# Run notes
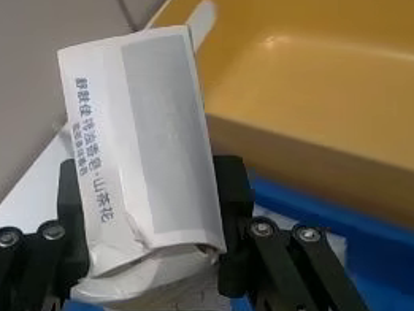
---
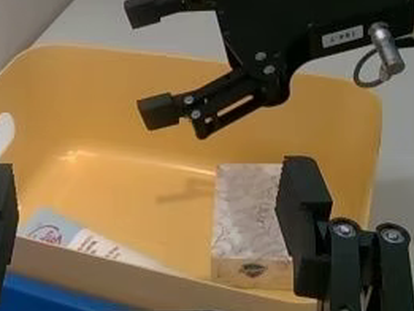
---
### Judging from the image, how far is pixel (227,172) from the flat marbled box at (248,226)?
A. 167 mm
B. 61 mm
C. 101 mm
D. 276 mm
B. 61 mm

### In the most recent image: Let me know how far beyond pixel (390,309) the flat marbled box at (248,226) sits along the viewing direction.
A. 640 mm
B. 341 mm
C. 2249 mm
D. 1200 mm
B. 341 mm

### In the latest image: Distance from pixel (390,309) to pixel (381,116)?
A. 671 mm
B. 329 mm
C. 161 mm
B. 329 mm

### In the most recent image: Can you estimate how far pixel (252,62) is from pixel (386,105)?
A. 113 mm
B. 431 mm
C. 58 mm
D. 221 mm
B. 431 mm

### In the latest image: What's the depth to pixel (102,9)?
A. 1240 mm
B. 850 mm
B. 850 mm

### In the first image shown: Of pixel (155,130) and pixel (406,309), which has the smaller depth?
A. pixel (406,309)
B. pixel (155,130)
B. pixel (155,130)

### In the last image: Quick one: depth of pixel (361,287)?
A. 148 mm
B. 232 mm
A. 148 mm

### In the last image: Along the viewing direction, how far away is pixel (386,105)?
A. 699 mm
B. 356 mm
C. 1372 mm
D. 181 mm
A. 699 mm

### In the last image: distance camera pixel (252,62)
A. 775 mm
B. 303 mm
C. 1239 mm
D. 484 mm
B. 303 mm

